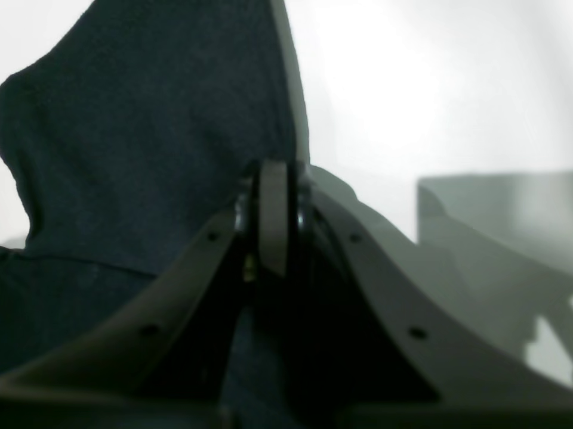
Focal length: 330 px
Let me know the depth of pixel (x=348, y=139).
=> About 121 mm
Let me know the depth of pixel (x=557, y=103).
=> About 95 mm
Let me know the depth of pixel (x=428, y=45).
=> About 105 mm
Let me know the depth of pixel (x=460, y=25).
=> About 101 mm
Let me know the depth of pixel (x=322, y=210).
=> About 95 mm
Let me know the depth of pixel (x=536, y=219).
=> About 102 mm
